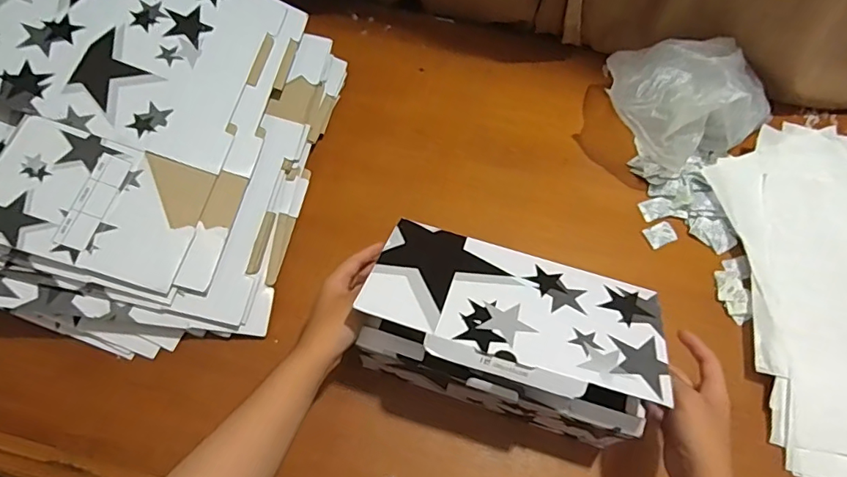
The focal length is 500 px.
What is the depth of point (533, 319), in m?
0.437
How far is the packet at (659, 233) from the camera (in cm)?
66.2
